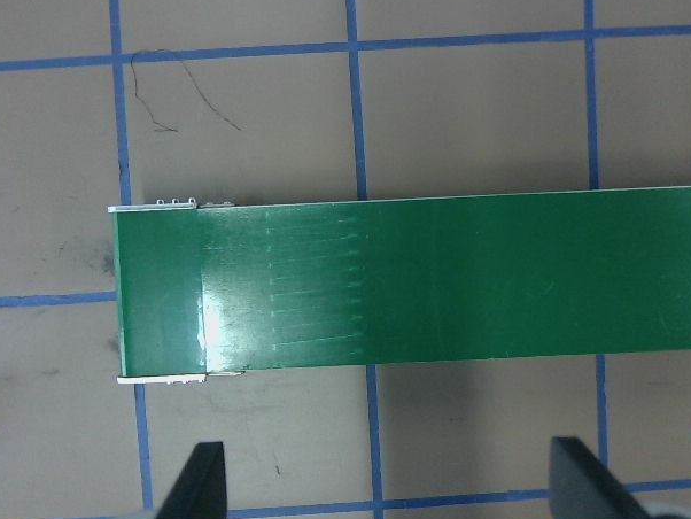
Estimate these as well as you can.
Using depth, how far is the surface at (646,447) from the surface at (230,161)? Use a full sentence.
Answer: In the real scene, the surface at (646,447) and the surface at (230,161) are separated by 0.534 m, point to point.
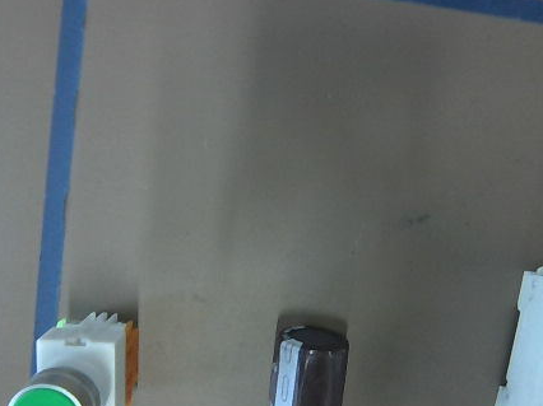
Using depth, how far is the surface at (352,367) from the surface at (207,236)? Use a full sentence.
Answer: In the real scene, the surface at (352,367) and the surface at (207,236) are separated by 0.086 m, point to point.
